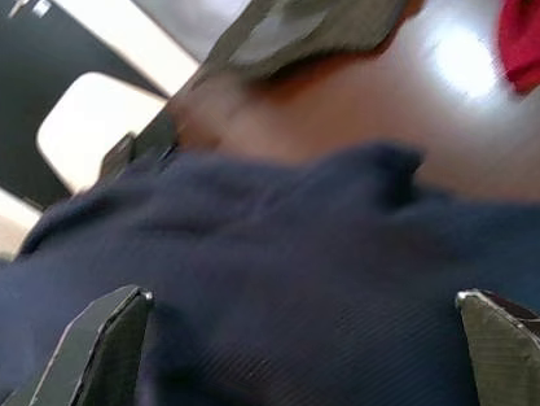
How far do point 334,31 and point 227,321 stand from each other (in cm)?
40.0

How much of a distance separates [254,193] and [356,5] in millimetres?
334

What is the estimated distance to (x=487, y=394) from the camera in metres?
0.092

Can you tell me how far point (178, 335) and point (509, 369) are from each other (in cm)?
7.0

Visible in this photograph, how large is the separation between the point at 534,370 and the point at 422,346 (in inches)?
1.10

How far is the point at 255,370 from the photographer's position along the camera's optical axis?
0.109 m

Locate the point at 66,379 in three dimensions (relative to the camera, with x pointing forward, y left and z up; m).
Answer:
(0.075, 0.029, -0.025)

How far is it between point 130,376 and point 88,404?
1.9cm

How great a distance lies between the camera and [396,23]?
1.383 feet

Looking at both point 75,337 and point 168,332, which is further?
point 168,332

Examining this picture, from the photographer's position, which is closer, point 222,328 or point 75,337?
point 75,337

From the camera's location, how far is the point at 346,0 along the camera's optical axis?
1.620ft

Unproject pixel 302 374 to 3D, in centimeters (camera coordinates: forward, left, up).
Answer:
(10.6, -0.7, -3.5)

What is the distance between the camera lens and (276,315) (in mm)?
118

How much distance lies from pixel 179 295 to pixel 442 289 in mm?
63

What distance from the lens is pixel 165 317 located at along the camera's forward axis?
0.126m

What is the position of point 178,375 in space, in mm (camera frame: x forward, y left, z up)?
(113, 20, -37)

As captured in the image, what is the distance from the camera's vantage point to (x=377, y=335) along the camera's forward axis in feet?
0.355

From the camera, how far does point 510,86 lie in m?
0.287

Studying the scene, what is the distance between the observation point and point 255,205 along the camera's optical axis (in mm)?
189
